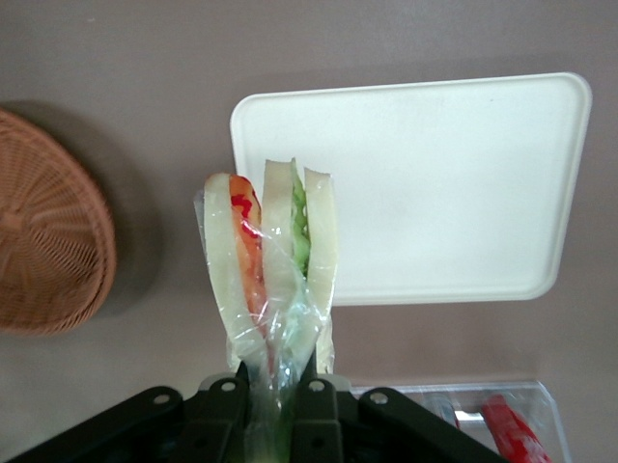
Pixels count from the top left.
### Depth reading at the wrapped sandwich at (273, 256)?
About 14.1 cm.

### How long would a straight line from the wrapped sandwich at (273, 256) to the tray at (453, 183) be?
About 35.1 cm.

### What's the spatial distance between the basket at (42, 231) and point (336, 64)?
About 41.6 cm.

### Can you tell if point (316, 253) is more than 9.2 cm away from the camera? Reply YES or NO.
YES.

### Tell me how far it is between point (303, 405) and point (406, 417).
About 2.8 cm.

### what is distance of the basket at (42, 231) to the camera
About 47.3 cm.

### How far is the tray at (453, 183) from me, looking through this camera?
About 43.6 cm.

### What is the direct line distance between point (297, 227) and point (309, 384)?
About 6.0 cm.

